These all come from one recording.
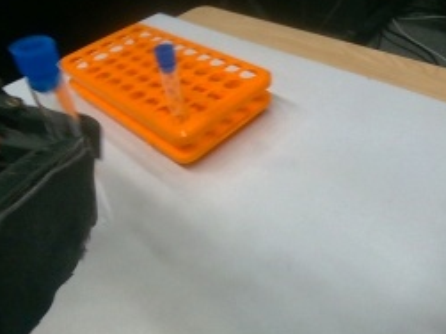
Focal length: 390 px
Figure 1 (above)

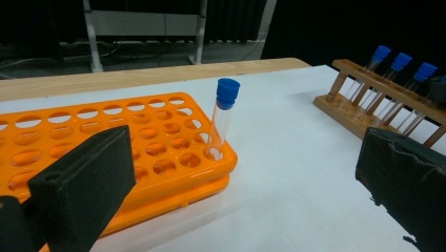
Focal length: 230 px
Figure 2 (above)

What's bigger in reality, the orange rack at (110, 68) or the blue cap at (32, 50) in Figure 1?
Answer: The orange rack
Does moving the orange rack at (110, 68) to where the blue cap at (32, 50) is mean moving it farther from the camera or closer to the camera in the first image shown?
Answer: Closer
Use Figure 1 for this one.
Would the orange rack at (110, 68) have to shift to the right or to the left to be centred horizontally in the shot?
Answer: Right
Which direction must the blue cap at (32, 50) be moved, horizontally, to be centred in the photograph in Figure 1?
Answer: Right
